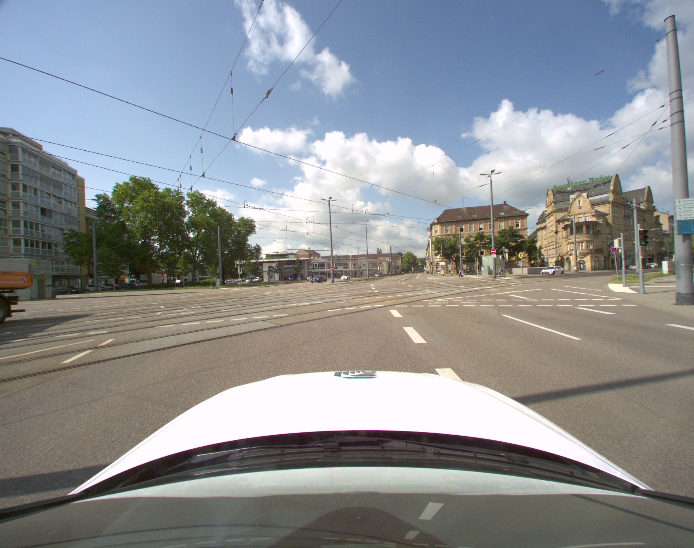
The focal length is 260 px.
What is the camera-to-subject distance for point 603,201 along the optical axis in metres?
73.9

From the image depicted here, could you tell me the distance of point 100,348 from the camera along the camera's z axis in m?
5.65

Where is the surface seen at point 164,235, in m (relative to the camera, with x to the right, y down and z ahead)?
(-32.22, -6.28, 44.73)

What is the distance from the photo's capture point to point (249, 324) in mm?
7773

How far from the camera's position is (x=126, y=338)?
662 centimetres

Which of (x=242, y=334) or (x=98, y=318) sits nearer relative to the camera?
(x=242, y=334)

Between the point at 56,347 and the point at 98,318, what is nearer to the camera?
the point at 56,347

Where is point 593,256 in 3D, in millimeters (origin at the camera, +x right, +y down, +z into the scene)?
(60562, -3970, 65061)

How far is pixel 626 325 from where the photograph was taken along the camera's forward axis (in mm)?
6653

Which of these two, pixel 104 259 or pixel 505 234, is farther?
pixel 505 234

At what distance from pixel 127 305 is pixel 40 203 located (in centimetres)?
4518

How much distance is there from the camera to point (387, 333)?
20.7ft

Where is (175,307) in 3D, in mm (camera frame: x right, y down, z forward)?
(-9765, 1884, 14348)

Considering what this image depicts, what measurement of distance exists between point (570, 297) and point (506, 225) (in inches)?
2723

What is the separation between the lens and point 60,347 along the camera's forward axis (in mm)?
5933

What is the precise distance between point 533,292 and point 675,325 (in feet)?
28.6

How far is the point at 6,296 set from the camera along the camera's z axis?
1073 centimetres

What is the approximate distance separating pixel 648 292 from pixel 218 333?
19.7 m

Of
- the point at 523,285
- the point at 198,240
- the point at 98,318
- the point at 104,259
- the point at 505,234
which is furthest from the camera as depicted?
the point at 505,234

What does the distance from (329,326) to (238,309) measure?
664 cm

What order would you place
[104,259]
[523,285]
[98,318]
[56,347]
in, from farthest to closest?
[104,259] > [523,285] > [98,318] > [56,347]

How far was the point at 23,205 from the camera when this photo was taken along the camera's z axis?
38.8 metres

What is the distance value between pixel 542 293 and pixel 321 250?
33123mm
